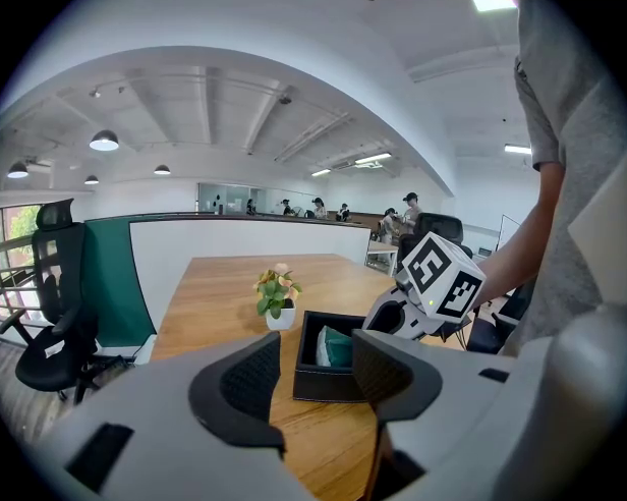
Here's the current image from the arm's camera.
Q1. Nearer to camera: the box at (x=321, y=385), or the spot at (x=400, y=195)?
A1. the box at (x=321, y=385)

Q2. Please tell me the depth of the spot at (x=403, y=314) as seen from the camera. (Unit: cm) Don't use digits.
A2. nineteen centimetres

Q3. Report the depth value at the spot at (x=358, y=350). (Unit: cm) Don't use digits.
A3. nine centimetres

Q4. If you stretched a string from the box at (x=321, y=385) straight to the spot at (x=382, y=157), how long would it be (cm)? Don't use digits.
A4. four hundred fifty-four centimetres

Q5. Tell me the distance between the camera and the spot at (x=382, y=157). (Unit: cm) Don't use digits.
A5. three hundred forty-five centimetres

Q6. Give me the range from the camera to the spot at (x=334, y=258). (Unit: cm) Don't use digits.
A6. one hundred eight centimetres

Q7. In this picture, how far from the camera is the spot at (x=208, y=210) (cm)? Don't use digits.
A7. four hundred fifty-four centimetres

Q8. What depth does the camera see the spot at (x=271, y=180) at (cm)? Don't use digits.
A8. five hundred twenty-two centimetres

